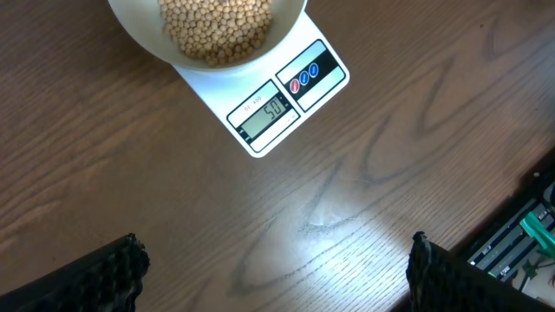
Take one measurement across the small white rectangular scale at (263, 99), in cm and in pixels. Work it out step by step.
Actual span ≈ 15.1 cm
Edges: (216, 114), (317, 27)
Apparent span = √((317 - 216)² + (114 - 27)²) = 133 px
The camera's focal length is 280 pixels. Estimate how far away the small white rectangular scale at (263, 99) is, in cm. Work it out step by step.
Distance = focal length · actual span / apparent span = 280 · 15.1 / 133 = 31.8 cm
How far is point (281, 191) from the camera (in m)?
0.342
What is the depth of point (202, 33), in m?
0.281
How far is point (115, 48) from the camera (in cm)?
31.5
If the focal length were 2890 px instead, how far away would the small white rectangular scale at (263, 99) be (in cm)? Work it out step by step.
Distance = focal length · actual span / apparent span = 2890 · 15.1 / 133 = 328.1 cm
